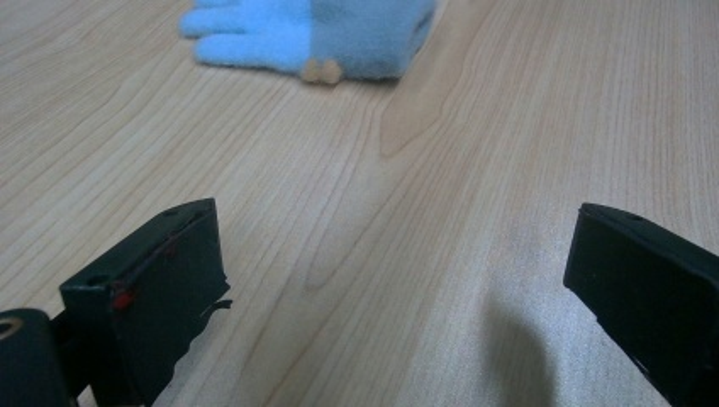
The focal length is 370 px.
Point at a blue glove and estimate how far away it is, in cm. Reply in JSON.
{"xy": [323, 39], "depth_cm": 16.7}
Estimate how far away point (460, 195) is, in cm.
13.2
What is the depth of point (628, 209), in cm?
12.8
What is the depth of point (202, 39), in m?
0.181
